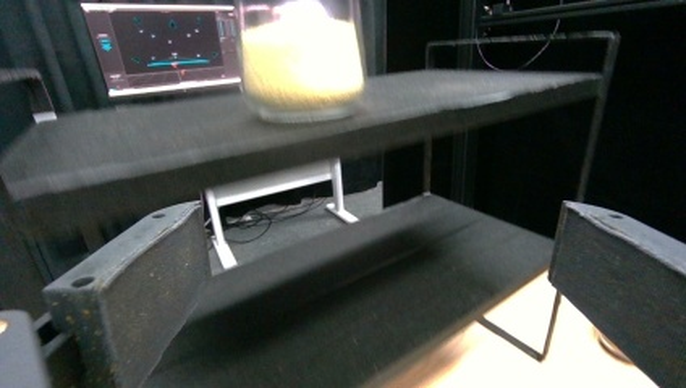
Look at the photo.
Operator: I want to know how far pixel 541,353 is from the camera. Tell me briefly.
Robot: The distance from the camera to pixel 541,353 is 0.36 metres.
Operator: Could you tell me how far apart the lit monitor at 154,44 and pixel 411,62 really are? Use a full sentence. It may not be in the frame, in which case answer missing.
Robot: Between the lit monitor at 154,44 and pixel 411,62, the distance is 1.32 metres.
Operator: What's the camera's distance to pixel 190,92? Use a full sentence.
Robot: The distance from the camera to pixel 190,92 comes out to 1.96 metres.
